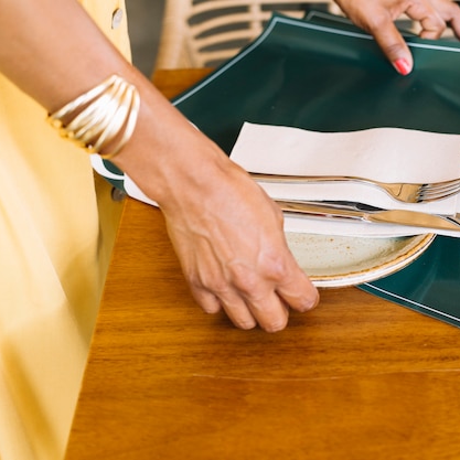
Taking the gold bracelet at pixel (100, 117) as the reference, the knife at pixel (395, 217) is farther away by 13.4cm.
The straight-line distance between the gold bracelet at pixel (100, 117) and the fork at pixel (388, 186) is 27.4cm.
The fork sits 100.5cm from the camera.
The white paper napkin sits 104.6cm from the camera.
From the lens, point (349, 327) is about 91.7cm away.
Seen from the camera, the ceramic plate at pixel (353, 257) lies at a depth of 96.2cm.
